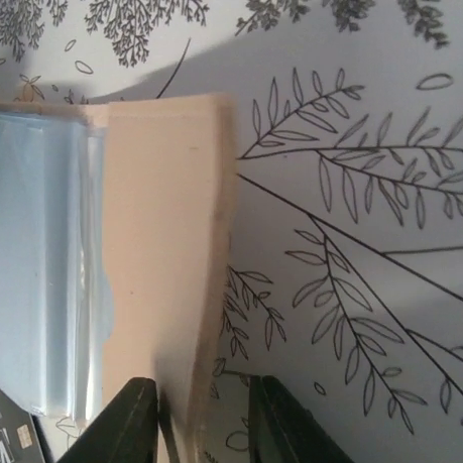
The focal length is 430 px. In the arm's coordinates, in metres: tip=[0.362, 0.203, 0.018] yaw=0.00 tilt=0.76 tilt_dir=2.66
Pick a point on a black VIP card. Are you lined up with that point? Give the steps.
Black VIP card: pixel (4, 446)
Spot straight below the gripper: (235, 385)
Offset right in the image ~ -0.128 m
Offset up in the image ~ -0.065 m
Image right, in the arm's axes = (cos(yaw), sin(yaw)) = (cos(0.00), sin(0.00)) = (1.000, 0.000)
Image up, in the arm's axes = (-sin(yaw), cos(yaw)) = (0.000, 1.000)
Move = offset right * image right + offset up * image up = -0.128 * (1.000, 0.000) + (-0.065) * (0.000, 1.000) = (-0.128, -0.065) m
Goal = tip + move = (0.362, 0.203) + (-0.128, -0.065) = (0.234, 0.138) m
Length of the move = sqrt((-0.128)**2 + (-0.065)**2) = 0.144 m
Lined up (within 0.02 m)? 0.144 >= 0.02, so no
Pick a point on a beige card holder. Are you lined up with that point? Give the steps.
Beige card holder: pixel (170, 176)
Spot straight below the gripper: (235, 385)
Offset right in the image ~ -0.013 m
Offset up in the image ~ 0.050 m
Image right, in the arm's axes = (cos(yaw), sin(yaw)) = (cos(0.00), sin(0.00)) = (1.000, 0.000)
Image up, in the arm's axes = (-sin(yaw), cos(yaw)) = (0.000, 1.000)
Move = offset right * image right + offset up * image up = -0.013 * (1.000, 0.000) + 0.050 * (0.000, 1.000) = (-0.013, 0.050) m
Goal = tip + move = (0.362, 0.203) + (-0.013, 0.050) = (0.349, 0.253) m
Length of the move = sqrt((-0.013)**2 + 0.050**2) = 0.052 m
Lined up (within 0.02 m)? 0.052 >= 0.02, so no
